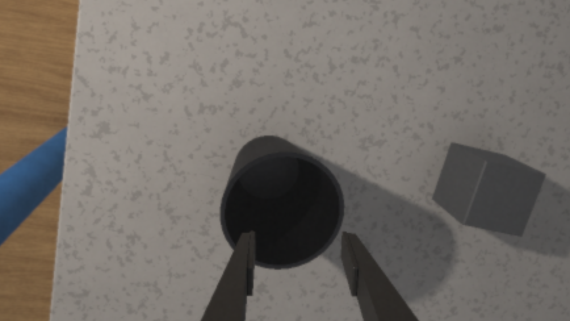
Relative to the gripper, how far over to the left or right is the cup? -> Around 0.2 cm to the left.
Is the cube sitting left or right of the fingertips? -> Right, I think.
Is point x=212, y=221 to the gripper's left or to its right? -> Should be left.
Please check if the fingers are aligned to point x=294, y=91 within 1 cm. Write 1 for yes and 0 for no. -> 0
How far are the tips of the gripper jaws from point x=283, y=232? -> It's 15.7 cm.
